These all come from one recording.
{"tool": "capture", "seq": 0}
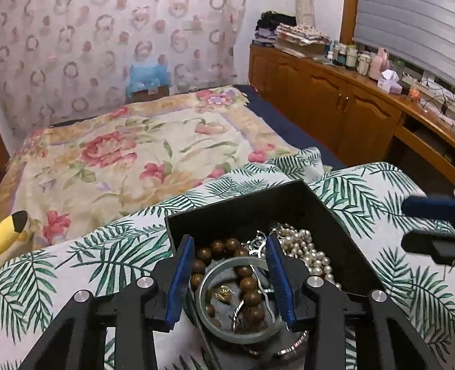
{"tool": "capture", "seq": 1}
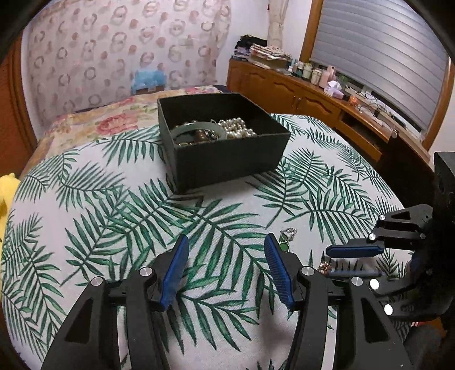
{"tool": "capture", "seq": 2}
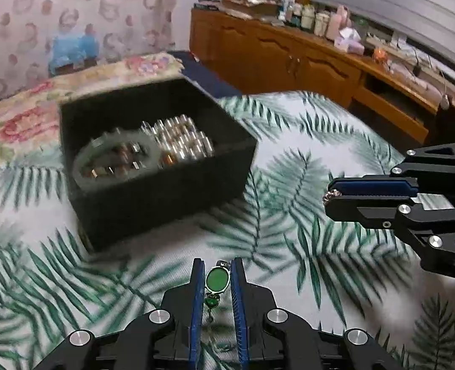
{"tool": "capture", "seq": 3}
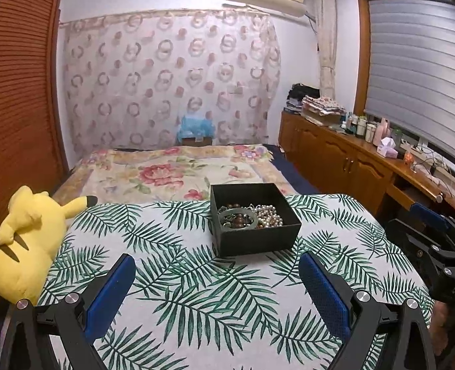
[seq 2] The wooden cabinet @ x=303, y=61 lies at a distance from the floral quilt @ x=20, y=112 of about 139.3 cm.
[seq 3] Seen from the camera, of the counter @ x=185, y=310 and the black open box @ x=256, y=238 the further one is the black open box.
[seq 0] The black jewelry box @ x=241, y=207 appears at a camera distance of 18.3 cm.
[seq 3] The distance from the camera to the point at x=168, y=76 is 176.7 cm.
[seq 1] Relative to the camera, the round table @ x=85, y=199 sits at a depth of 14.9 cm.
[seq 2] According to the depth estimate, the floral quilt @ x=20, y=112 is 80.7 cm from the camera.
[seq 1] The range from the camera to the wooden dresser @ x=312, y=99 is 108.7 cm.
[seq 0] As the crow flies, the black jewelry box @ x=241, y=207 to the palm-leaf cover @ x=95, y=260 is 15.7 cm.
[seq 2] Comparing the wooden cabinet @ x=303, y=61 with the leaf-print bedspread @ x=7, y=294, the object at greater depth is the wooden cabinet.
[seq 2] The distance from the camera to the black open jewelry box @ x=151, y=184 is 14.8 cm.
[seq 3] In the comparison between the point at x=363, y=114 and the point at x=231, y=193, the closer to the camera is the point at x=231, y=193.
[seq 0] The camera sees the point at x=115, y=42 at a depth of 130.3 cm.
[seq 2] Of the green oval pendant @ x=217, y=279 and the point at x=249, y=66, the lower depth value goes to the green oval pendant @ x=217, y=279.
